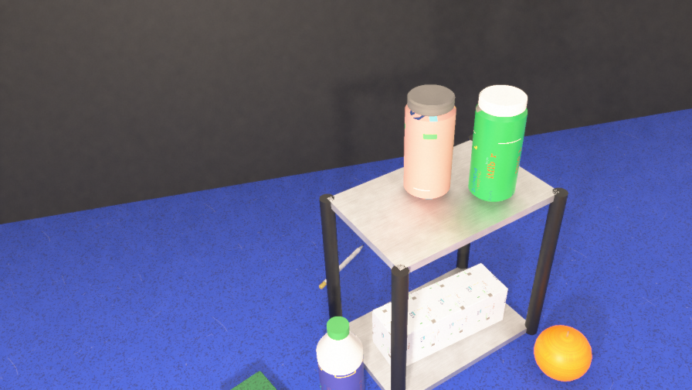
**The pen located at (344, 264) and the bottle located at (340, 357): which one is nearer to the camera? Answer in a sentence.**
That would be the bottle.

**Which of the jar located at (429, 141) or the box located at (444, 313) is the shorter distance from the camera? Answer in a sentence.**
The closer one is the jar.

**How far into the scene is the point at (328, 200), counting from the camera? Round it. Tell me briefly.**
Maybe 82 centimeters.

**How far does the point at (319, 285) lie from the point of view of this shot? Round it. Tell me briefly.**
Somewhere near 107 centimeters.

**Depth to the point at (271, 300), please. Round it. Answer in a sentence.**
That's 105 centimeters.

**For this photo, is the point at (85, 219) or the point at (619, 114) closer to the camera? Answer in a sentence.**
The point at (85, 219) is closest.

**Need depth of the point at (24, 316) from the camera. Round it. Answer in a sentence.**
It's about 105 centimeters away.

